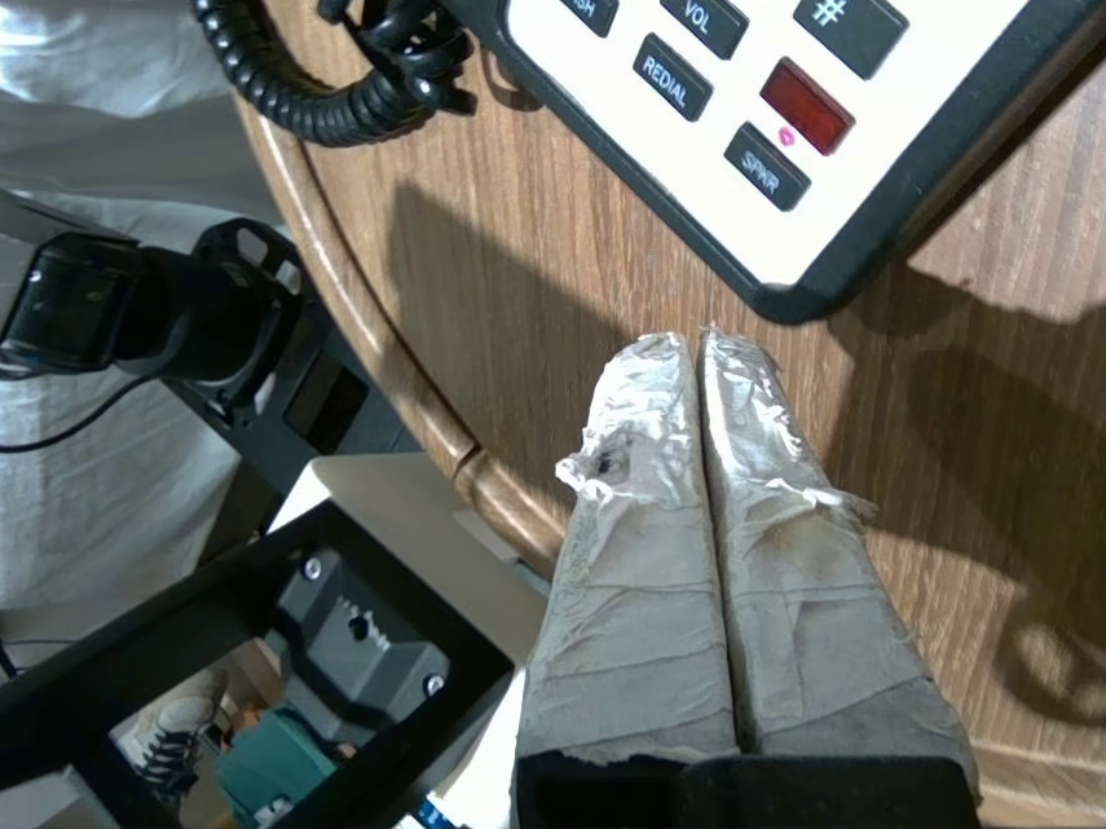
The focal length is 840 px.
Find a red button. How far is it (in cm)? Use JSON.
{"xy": [792, 93], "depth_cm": 12.0}
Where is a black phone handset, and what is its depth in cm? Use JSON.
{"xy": [406, 32], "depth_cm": 16.6}
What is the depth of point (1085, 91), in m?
0.128
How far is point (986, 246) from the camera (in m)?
0.147
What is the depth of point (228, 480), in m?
1.157
